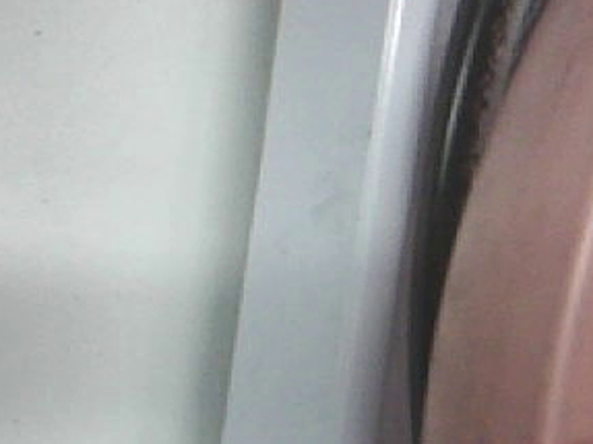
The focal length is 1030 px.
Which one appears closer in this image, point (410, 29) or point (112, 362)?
point (410, 29)

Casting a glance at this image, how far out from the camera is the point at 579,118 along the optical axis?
0.337ft

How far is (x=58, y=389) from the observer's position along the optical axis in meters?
0.158

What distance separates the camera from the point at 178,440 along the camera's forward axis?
170 millimetres

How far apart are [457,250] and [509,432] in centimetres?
2.8

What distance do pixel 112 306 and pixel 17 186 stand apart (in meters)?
0.023

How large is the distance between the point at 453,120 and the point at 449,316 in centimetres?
3.1

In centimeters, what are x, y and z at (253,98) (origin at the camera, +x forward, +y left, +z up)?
(17.2, 0.7, 2.0)

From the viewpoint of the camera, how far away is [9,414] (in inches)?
6.06

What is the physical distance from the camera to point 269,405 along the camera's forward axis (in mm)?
148

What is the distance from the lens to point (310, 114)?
0.479 ft

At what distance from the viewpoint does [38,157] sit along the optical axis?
152 mm

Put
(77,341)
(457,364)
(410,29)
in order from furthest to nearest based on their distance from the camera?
(77,341)
(410,29)
(457,364)

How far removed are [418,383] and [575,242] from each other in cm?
4.7

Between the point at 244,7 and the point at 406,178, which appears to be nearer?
the point at 406,178

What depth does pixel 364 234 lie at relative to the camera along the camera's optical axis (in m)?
0.136

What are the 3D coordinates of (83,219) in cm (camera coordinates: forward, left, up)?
(15.7, 3.1, 0.0)

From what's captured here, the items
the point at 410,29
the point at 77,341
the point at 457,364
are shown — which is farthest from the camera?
the point at 77,341

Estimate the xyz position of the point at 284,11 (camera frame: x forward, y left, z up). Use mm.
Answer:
(152, 2, 30)

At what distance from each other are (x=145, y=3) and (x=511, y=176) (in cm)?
7.2

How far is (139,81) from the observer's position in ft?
0.526

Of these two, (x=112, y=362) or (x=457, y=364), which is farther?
(x=112, y=362)
